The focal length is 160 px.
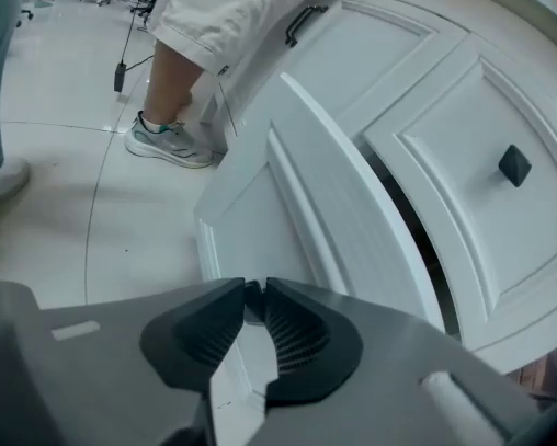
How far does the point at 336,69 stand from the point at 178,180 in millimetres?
490

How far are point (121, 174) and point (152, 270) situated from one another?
28.9cm

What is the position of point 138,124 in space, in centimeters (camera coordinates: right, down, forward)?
(-41.2, -28.5, 33.1)

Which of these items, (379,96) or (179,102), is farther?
(179,102)

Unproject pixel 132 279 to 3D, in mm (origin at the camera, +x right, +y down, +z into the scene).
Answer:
(-314, 139, 279)

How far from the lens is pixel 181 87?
0.935 ft

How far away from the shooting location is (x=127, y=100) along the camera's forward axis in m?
0.396

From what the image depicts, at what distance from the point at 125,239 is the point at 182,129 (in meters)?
0.387

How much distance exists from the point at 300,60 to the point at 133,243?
21.51 inches

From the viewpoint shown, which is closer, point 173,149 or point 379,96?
point 379,96

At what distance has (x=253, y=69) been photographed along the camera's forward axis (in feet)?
1.116

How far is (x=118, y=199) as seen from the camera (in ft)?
1.016

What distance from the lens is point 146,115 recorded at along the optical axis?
324 mm

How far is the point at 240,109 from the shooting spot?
0.384m

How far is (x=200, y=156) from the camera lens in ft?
1.678

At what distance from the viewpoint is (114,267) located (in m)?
0.261

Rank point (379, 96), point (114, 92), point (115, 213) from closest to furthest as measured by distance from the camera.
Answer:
point (379, 96), point (115, 213), point (114, 92)

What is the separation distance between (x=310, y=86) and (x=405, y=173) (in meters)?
0.212

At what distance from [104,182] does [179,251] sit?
29.0 centimetres

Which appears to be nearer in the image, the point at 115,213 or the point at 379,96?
the point at 379,96

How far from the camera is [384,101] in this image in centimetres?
15.5

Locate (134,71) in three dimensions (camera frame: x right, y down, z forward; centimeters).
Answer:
(-74.7, -78.6, 44.8)

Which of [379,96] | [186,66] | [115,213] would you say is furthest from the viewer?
[115,213]
